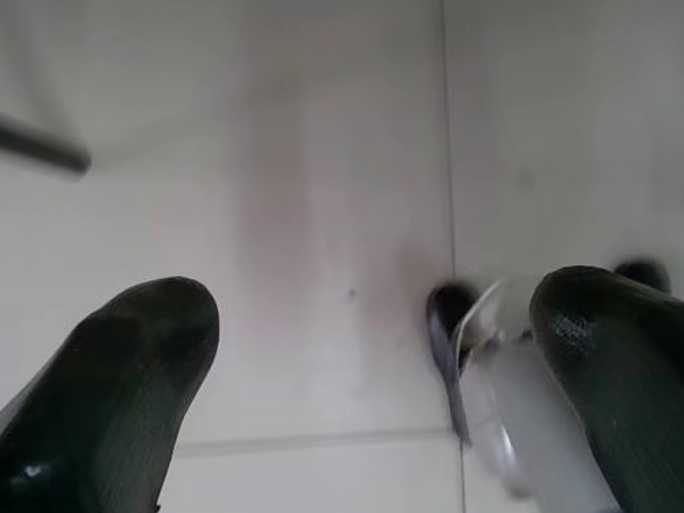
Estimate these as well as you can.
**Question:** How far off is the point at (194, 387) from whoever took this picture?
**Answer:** Roughly 9.4 centimetres.

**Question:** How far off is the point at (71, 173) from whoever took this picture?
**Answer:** Roughly 63.3 centimetres.

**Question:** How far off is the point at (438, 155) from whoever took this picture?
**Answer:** Roughly 62.6 centimetres.

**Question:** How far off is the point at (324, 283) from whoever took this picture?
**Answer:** Roughly 62.4 centimetres.

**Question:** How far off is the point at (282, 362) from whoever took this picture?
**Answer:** Roughly 62.6 centimetres.

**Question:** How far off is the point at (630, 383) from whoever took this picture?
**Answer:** Roughly 7.5 centimetres.

